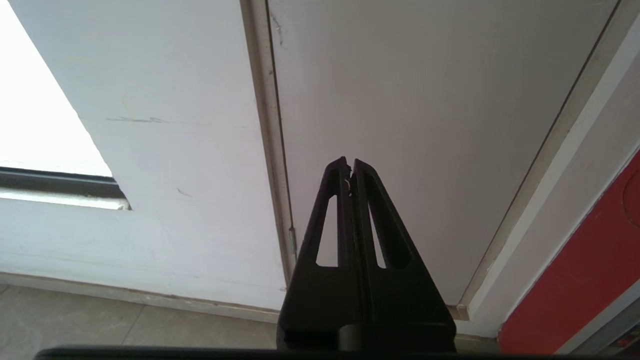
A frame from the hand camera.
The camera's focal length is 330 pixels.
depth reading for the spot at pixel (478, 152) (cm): 63.0
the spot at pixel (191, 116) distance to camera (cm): 63.9
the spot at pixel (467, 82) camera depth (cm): 54.8
